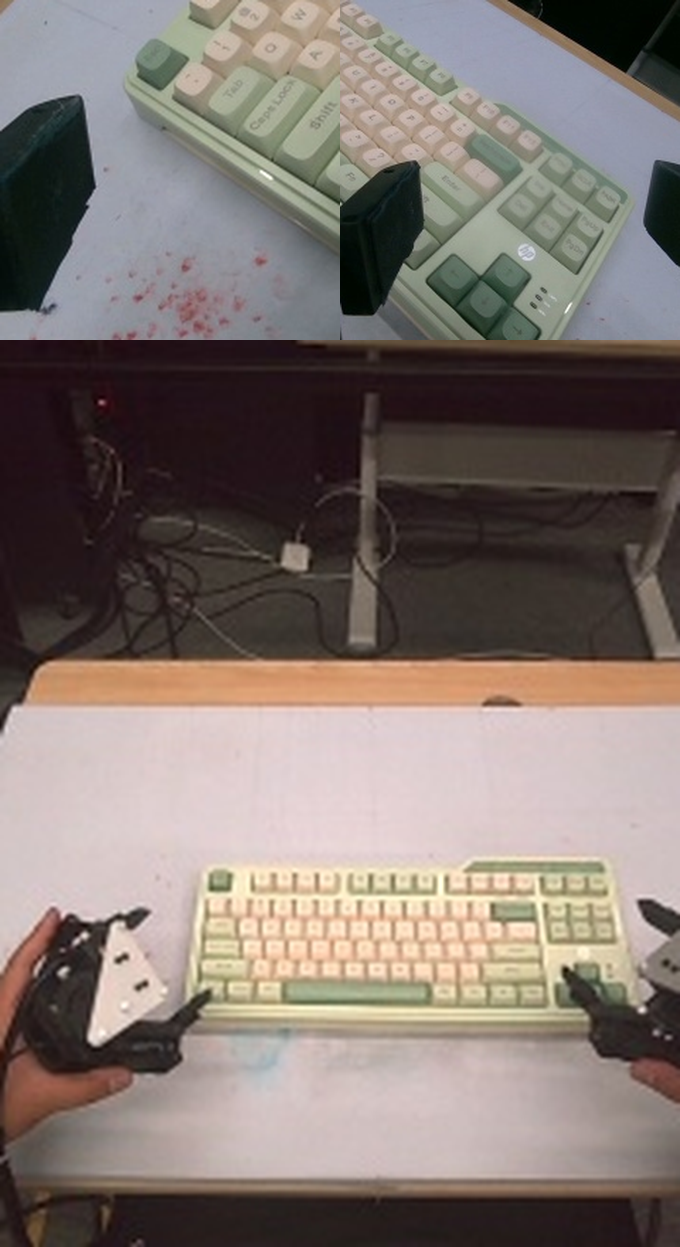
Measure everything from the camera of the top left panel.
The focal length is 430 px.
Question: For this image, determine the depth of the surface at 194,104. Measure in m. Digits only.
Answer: 0.174

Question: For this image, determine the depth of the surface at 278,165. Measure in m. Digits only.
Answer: 0.149

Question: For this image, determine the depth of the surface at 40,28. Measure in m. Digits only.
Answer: 0.339

